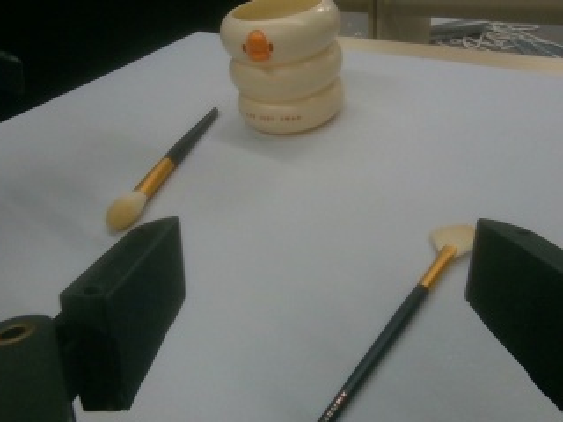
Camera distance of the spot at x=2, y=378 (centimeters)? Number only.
5.2
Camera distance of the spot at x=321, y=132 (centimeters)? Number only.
34.8
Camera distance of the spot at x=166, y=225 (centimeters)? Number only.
9.2
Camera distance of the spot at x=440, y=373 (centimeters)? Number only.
17.4
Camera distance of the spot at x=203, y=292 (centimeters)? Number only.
23.3
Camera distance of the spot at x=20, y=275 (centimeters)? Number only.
27.0
